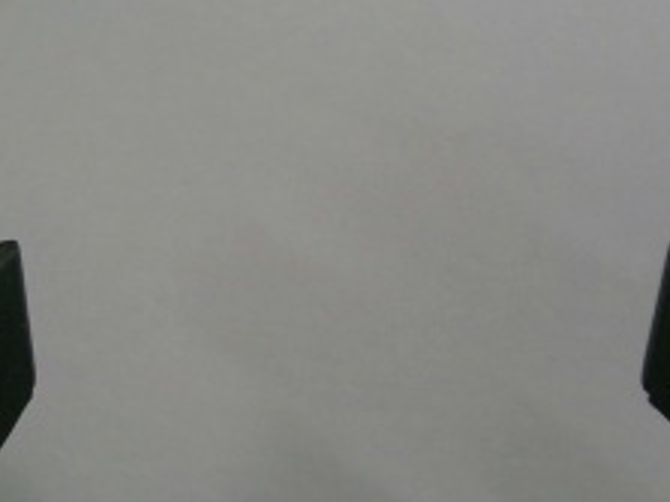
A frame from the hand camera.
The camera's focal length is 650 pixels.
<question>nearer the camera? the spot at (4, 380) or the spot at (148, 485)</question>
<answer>the spot at (4, 380)</answer>
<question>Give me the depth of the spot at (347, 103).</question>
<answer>0.270m</answer>
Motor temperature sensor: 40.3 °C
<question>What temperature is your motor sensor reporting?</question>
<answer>40.3 °C</answer>
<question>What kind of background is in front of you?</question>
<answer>It is a plain, smooth-looking light grey surface.</answer>
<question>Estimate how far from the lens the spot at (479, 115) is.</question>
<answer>0.261m</answer>
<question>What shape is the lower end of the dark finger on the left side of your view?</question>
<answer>Tapered, with an angled edge</answer>
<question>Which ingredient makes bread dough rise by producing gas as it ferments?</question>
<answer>Yeast</answer>
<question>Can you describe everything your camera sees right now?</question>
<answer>I see a plain, pale grey surface filling almost the whole view, with some faint, soft shading. A dark gripper finger pokes in at the left edge and another at the right edge. There are no objects between them.</answer>
